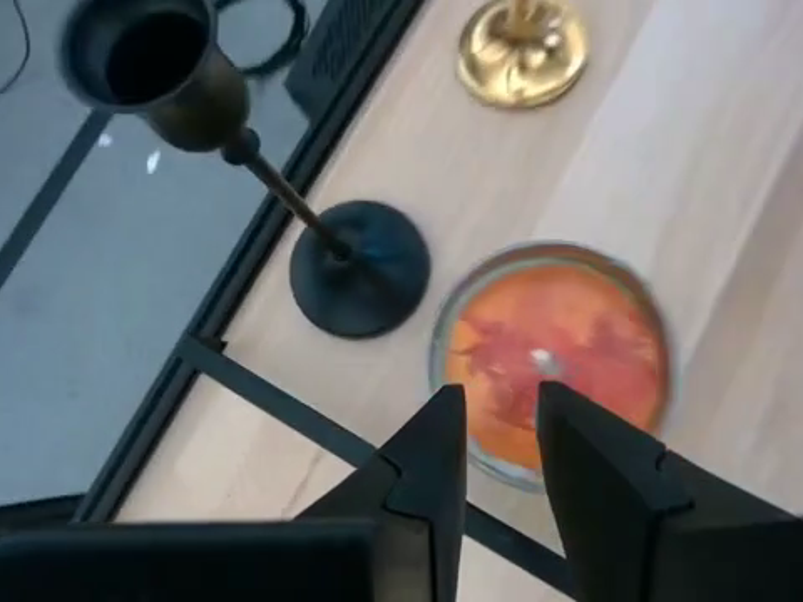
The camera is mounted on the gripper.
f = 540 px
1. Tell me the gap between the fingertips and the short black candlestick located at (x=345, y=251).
About 0.145 m
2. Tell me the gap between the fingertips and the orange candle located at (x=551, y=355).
About 0.065 m
